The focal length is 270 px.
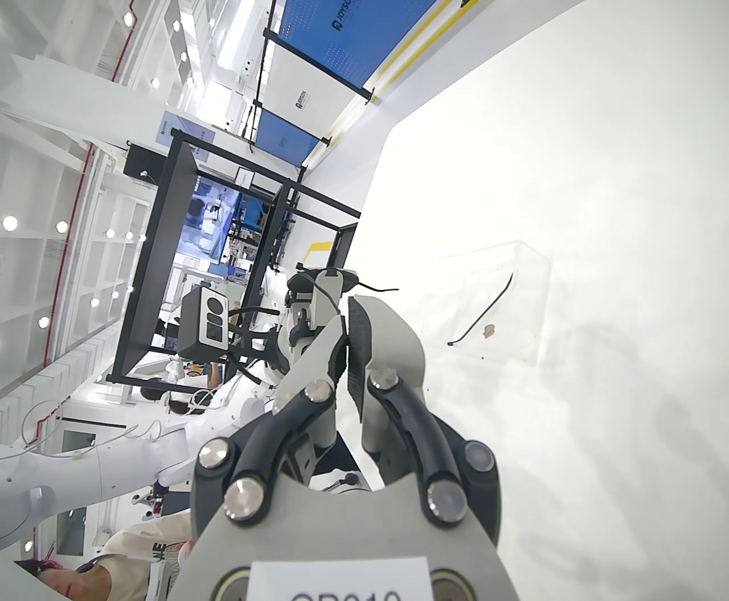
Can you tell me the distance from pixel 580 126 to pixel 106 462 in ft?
2.38

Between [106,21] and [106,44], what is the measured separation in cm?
25.8

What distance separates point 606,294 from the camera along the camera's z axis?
18.5cm

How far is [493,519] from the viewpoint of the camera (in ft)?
0.18

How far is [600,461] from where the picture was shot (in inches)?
6.30

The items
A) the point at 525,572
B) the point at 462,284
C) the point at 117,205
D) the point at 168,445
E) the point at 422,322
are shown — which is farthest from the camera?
the point at 117,205

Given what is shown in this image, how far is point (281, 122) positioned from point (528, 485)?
3.61 m

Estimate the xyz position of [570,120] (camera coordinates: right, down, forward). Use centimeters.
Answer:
(20.2, -15.5, 24.1)

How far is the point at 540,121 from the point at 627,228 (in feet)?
0.52

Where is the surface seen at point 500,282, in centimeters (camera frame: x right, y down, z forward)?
(14.1, -0.4, 26.5)

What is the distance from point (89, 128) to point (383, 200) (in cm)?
267.4

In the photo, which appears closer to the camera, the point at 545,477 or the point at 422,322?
the point at 545,477

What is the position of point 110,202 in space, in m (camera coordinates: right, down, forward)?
(-3.024, -1.047, 3.275)

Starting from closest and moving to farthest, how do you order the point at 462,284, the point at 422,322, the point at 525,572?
the point at 525,572, the point at 462,284, the point at 422,322

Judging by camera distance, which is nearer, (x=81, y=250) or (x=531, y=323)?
(x=531, y=323)

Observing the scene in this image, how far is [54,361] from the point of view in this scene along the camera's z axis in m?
3.00

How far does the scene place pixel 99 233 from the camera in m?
3.29

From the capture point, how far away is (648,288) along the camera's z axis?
0.535 feet

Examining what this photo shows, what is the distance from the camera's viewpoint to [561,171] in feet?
0.78

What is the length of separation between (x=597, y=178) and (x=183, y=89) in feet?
15.81

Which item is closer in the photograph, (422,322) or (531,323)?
(531,323)

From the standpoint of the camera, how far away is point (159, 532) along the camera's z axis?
723 mm

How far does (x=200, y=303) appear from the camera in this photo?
0.794ft
